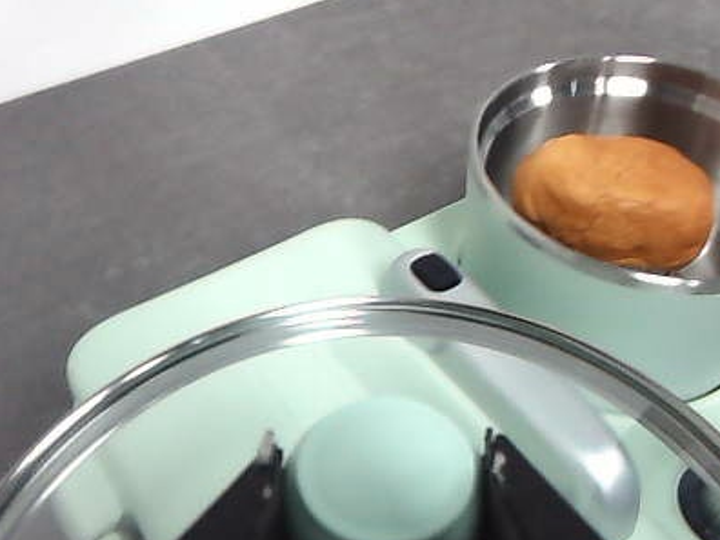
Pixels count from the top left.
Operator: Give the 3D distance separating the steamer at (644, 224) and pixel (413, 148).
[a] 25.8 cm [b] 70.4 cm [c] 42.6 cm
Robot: a
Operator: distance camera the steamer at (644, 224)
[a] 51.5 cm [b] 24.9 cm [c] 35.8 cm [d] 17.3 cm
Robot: c
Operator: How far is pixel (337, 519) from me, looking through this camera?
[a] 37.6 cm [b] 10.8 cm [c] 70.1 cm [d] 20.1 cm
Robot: b
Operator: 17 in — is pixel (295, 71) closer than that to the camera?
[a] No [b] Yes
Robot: a
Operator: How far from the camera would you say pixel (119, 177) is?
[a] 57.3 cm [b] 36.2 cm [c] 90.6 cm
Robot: a
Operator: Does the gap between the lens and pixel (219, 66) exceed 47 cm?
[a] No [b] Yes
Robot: b
